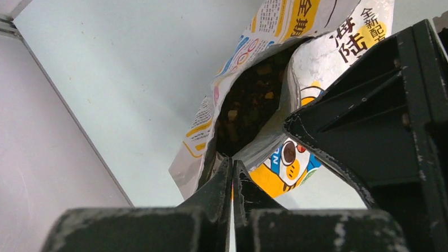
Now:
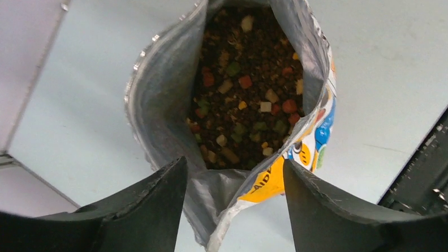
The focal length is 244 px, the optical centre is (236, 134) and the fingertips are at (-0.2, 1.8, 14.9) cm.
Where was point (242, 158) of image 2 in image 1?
[241, 140]
